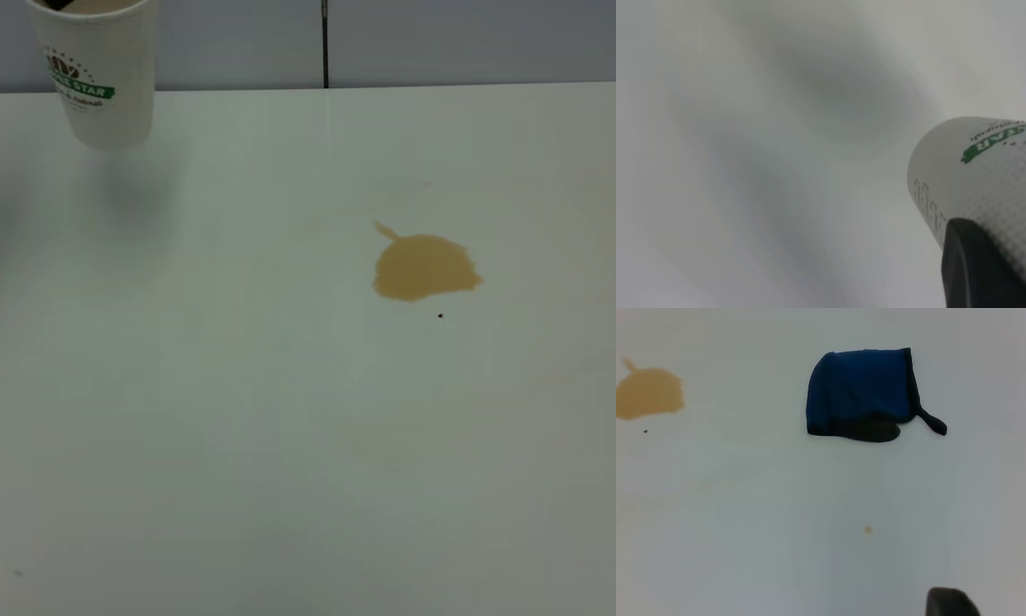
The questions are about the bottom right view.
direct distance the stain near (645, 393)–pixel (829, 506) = 25.5 cm
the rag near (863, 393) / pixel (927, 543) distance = 18.9 cm
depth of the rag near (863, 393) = 60.2 cm
